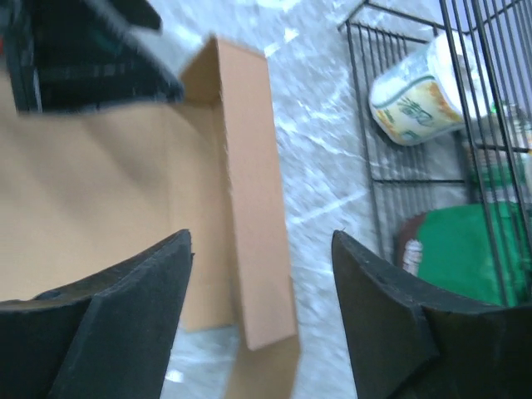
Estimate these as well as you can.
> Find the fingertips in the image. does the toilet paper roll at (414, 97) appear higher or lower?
higher
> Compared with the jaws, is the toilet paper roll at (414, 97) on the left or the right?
right
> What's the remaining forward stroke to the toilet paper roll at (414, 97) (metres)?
around 0.228 metres
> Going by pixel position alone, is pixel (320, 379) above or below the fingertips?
below
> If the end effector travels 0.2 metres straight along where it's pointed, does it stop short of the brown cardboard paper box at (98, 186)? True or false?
false
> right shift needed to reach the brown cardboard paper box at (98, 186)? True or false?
false
